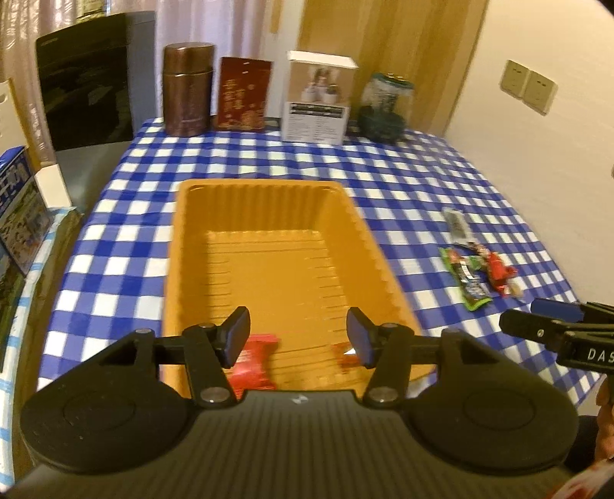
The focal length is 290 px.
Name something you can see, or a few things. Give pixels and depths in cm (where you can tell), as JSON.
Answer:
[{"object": "white box", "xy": [319, 104], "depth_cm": 53.0}, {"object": "orange tray", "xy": [192, 246], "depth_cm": 29.0}, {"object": "red candy wrapper", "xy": [499, 271], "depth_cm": 33.8}, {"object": "green-edged snack bar", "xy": [470, 280], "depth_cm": 34.4}, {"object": "blue-and-white checked tablecloth", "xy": [422, 180], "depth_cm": 55.8}, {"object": "glass jar", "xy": [386, 108]}]

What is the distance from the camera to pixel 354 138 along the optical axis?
25.32 inches

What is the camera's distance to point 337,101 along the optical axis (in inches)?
20.75

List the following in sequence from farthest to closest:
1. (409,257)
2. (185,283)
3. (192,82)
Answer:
(192,82) → (409,257) → (185,283)

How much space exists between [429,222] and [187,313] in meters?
0.406

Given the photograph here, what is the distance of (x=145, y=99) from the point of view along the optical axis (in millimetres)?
722

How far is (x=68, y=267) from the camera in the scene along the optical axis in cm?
27.5

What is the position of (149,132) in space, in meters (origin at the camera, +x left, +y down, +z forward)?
(0.328, -0.243, 0.538)

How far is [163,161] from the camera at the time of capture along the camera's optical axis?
1.522 ft

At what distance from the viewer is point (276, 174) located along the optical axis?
0.485 m

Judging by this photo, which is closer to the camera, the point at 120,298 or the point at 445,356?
the point at 445,356

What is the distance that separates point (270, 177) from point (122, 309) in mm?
318

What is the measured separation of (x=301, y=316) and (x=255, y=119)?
448 mm

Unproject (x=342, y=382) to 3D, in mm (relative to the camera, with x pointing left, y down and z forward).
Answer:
(-43, 136, 252)

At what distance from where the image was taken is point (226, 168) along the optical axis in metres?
0.476

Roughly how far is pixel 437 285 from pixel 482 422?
1.145ft

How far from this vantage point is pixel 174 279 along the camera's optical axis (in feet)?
0.744

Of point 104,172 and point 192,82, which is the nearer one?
point 192,82
